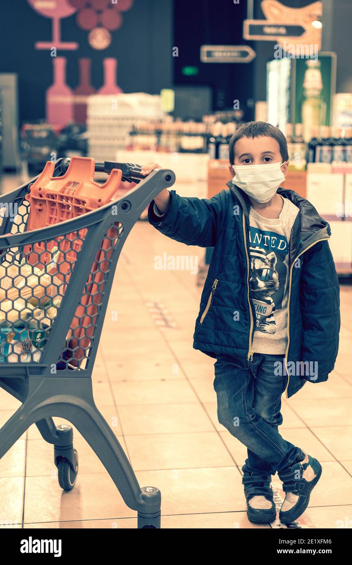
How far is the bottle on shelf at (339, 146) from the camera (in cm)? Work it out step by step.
Endpoints: (341, 127), (338, 162)
True span ≈ 31.8 cm
Span in the image = √((341 - 338)² + (162 - 127)²) = 35 px
Focal length ≈ 710 px
Distance from the camera = focal length · true span / span in the image = 710 · 31.8 / 35 = 645.1 cm
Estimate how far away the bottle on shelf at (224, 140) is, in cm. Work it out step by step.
Endpoints: (224, 124), (223, 160)
True span ≈ 32.2 cm
Span in the image = √((224 - 223)² + (160 - 124)²) = 36 px
Distance from the camera = focal length · true span / span in the image = 710 · 32.2 / 36 = 635.1 cm
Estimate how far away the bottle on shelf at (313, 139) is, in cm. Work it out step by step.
Endpoints: (314, 125), (310, 162)
True span ≈ 34.6 cm
Span in the image = √((314 - 310)² + (162 - 125)²) = 37 px
Distance from the camera = focal length · true span / span in the image = 710 · 34.6 / 37 = 663.9 cm
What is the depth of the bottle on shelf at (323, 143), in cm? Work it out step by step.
Endpoints: (323, 126), (321, 163)
True span ≈ 33.3 cm
Span in the image = √((323 - 321)² + (163 - 126)²) = 37 px
Distance from the camera = focal length · true span / span in the image = 710 · 33.3 / 37 = 639.0 cm
